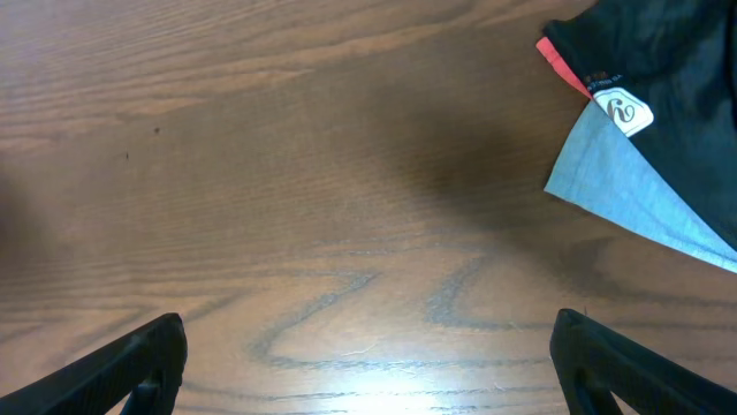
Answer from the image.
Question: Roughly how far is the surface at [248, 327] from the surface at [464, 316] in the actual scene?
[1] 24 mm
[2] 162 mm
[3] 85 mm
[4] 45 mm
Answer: 2

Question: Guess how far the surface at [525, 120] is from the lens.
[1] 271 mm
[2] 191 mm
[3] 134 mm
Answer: 1

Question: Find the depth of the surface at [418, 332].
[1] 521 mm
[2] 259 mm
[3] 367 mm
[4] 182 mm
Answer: 2

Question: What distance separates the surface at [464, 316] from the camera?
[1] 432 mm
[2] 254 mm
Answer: 2

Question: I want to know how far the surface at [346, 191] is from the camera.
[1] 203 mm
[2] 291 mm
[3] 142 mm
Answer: 2

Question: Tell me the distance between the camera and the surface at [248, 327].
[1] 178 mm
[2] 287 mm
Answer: 2

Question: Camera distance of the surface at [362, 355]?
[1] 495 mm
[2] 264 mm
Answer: 2

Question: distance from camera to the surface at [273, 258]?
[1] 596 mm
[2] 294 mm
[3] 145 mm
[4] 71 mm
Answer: 2

